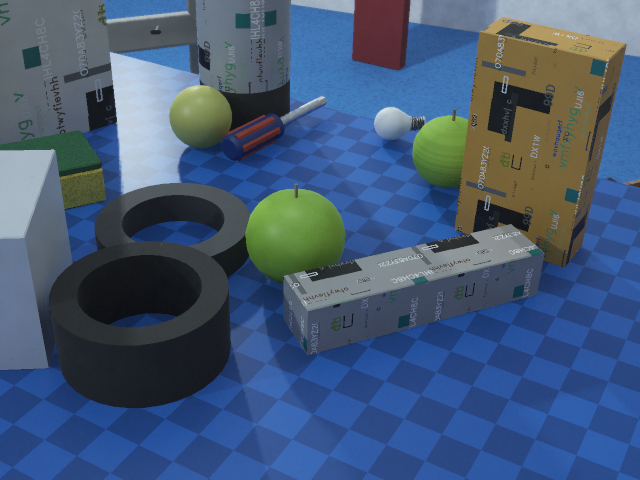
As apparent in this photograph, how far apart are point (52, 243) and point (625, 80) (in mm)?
2829

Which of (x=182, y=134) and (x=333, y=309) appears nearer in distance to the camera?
(x=333, y=309)

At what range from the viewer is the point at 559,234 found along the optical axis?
0.650m

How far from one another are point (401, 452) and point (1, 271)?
252 mm

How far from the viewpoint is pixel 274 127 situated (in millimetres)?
808

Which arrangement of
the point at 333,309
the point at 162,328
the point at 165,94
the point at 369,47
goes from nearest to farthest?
the point at 162,328 < the point at 333,309 < the point at 165,94 < the point at 369,47

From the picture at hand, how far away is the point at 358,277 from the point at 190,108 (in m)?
0.278

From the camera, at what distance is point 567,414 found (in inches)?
20.84

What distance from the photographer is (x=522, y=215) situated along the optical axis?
66.1cm

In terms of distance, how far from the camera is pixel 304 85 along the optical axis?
9.673ft

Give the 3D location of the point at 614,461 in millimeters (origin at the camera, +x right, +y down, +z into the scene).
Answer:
(167, 125, 498)

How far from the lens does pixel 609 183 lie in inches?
30.50

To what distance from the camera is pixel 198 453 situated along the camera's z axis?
49.6 centimetres

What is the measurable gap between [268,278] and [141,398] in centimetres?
15.2

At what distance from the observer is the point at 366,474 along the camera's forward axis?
48.6 centimetres

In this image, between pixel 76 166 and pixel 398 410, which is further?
pixel 76 166

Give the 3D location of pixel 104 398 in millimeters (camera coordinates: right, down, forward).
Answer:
(-128, 94, 524)
